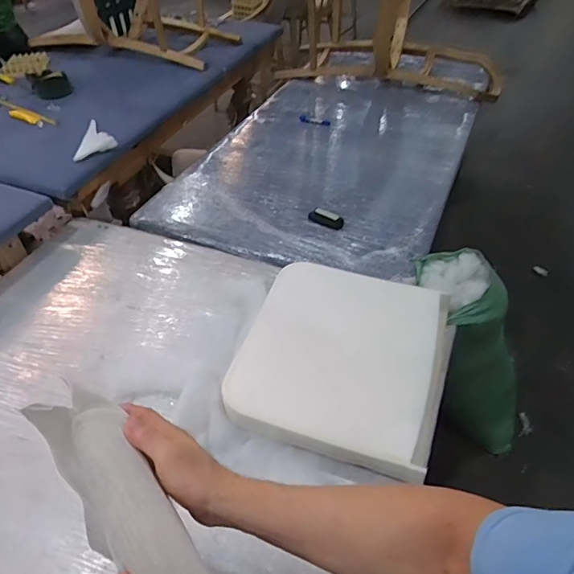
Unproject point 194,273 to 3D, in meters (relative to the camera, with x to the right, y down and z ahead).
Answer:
(-0.258, -0.037, 1.281)

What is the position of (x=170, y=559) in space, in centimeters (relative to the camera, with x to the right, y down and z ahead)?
(-9.6, 22.3, 37.8)

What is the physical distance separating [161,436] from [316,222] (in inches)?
40.27

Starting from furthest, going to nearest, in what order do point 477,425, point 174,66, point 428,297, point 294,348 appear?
point 174,66, point 477,425, point 428,297, point 294,348

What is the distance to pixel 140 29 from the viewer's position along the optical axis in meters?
2.256

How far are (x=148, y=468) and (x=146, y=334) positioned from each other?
72.2 centimetres

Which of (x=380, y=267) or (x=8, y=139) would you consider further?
(x=8, y=139)

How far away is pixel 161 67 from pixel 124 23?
1.216ft

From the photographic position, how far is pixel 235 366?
0.969 metres

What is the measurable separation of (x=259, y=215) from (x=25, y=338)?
728 millimetres

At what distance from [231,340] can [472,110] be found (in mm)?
1649

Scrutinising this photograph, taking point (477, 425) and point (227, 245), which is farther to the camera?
point (477, 425)

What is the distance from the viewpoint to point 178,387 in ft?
3.309

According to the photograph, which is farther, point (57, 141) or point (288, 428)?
point (57, 141)

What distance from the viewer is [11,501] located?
0.842 meters

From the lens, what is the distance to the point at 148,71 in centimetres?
204.9

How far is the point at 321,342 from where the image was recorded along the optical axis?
3.397 ft

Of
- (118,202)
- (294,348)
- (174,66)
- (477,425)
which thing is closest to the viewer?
(294,348)

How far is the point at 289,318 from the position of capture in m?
1.040

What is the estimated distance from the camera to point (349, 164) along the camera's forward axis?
1.661 m

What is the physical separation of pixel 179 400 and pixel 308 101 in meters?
1.574

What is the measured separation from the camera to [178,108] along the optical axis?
1.921 metres

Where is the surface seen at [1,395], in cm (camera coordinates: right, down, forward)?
(-62.6, 23.9, 101.1)
